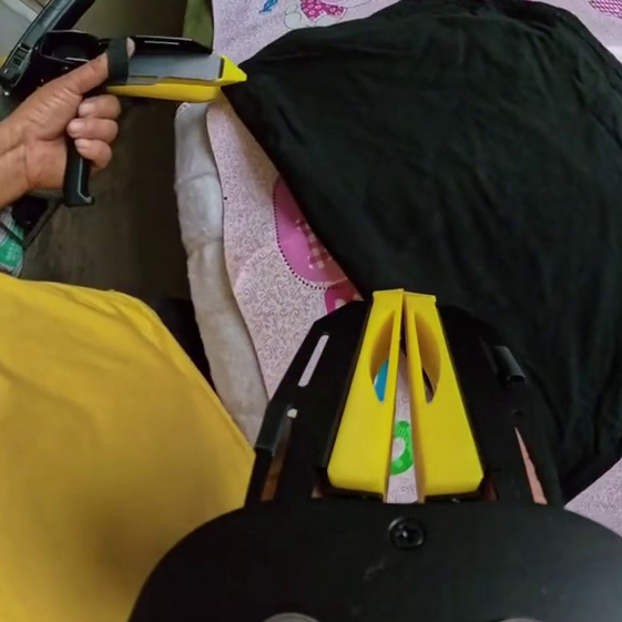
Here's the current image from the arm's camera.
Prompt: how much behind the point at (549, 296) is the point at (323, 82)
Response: 2.5 in.

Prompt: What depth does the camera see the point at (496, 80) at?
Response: 9.0 in from the camera.

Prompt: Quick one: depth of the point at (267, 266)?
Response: I'd estimate 12.1 in.

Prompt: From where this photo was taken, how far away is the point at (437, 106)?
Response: Estimated at 9.9 in.

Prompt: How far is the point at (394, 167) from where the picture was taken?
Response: The camera is 10.4 in from the point at (394, 167).

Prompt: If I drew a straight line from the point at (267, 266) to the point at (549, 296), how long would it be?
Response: Approximately 10.6 in.

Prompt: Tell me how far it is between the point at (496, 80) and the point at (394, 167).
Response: About 6.2 in, straight-line.

